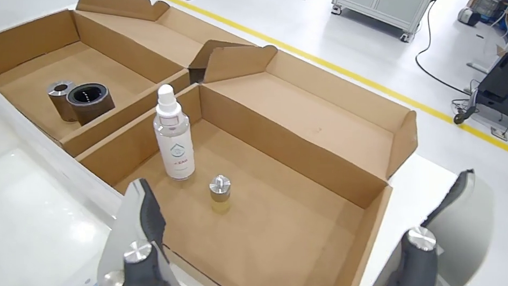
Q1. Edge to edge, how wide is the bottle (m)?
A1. 0.039 metres

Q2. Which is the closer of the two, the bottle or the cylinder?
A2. The bottle

